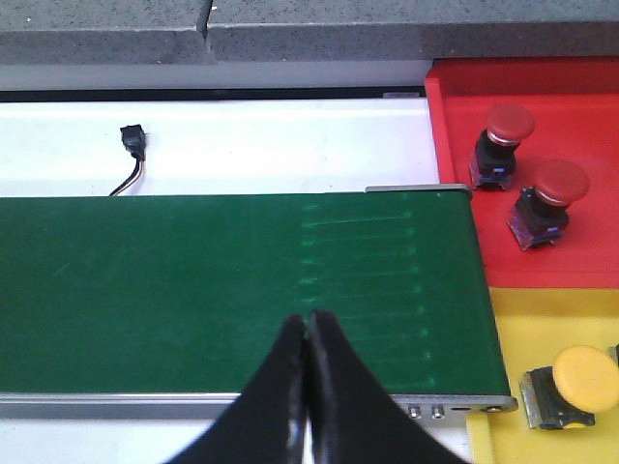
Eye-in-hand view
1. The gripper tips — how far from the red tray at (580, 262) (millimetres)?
Approximately 351 mm
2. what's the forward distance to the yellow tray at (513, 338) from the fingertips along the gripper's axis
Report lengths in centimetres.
Approximately 21.0 cm
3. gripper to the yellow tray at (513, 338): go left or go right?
Right
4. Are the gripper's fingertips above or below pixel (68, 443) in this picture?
Above
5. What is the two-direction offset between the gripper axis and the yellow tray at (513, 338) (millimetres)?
151 mm to the right, then 139 mm down
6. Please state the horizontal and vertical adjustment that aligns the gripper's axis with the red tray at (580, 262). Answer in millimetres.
218 mm to the right, then 97 mm down
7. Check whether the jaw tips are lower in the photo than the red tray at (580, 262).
Yes
